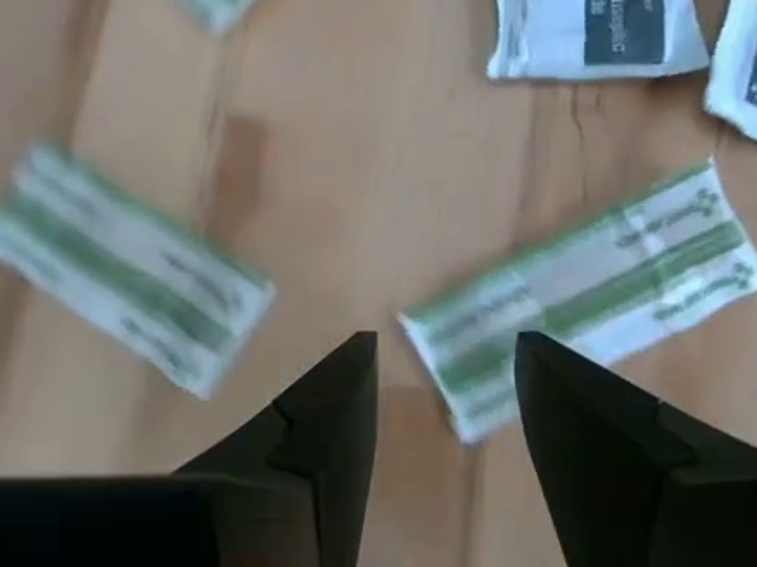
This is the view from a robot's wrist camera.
**From the jaws, how far left or right is the green-and-white strip packet near <626, 280>? Measure in cm.**
4.4 centimetres to the right.

**Give the depth of the green strip near <135, 284> relative to the camera. Measure in cm.**
About 14.6 centimetres.

**The green strip near <135, 284> - right of the hand or not?**
No.

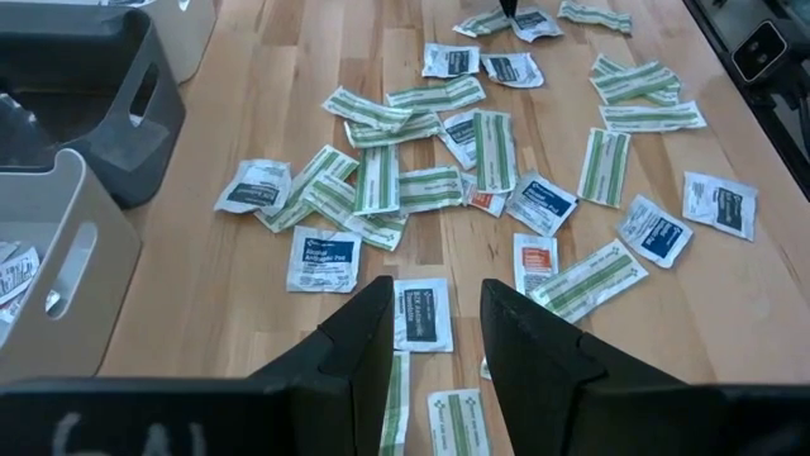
**From the jaws, how far left or right is the white packet near <653, 232>? Measure in cm.**
18.2 centimetres to the right.

**Give the depth of the green-and-white bandage strip near <375, 200> relative to the camera. Measure in cm.**
About 31.4 centimetres.

**The green-and-white bandage strip near <375, 200> - right of the hand or not?**
No.

